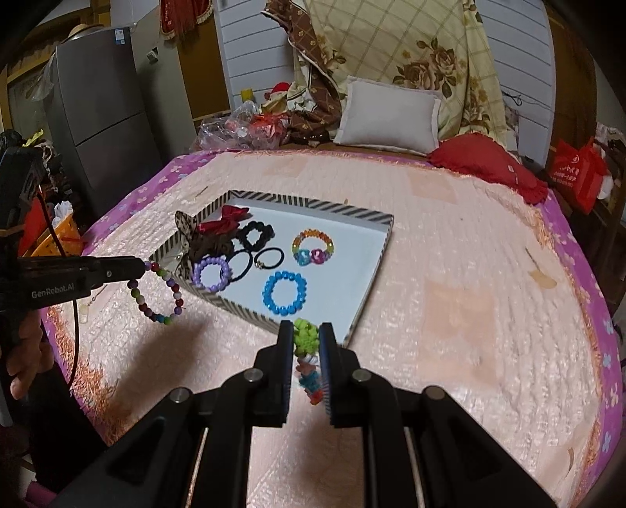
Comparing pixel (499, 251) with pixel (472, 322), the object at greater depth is pixel (499, 251).
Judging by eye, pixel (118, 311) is 30 centimetres from the camera.
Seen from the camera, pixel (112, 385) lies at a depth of 21 centimetres.
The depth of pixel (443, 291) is 27 centimetres.
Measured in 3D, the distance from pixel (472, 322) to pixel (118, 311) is 51 centimetres.
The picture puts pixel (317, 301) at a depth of 28 centimetres.
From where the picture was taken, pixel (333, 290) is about 29 centimetres away.
